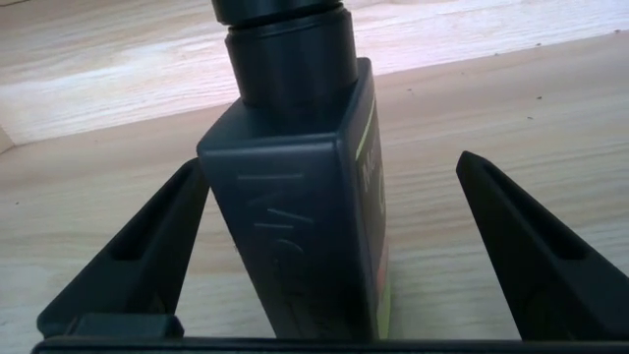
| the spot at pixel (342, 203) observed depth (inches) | 2.6 |
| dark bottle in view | yes |
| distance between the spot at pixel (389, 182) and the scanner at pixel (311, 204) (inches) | can't see any scanner |
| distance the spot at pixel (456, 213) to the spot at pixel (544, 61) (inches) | 10.6 |
